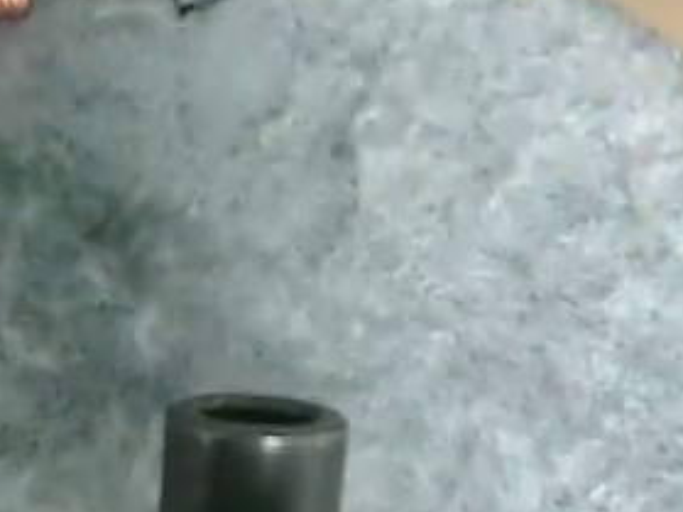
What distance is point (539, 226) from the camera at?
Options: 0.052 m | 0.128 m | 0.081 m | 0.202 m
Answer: 0.202 m
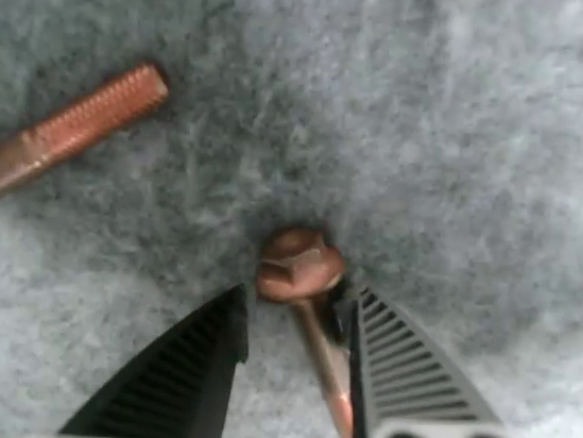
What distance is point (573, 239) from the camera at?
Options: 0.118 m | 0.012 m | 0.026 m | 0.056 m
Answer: 0.118 m
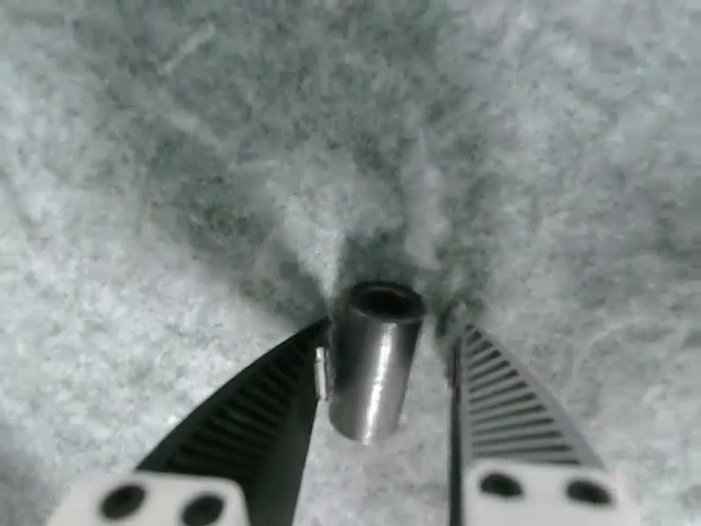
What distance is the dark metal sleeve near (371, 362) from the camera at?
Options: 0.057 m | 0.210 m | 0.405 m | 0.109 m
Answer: 0.109 m
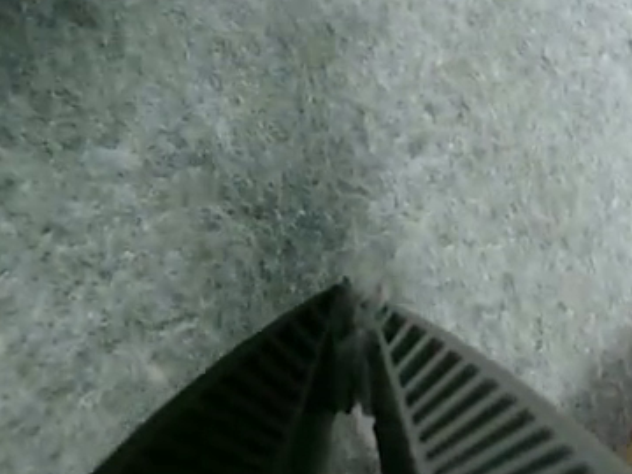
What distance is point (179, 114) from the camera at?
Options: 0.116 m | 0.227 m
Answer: 0.227 m
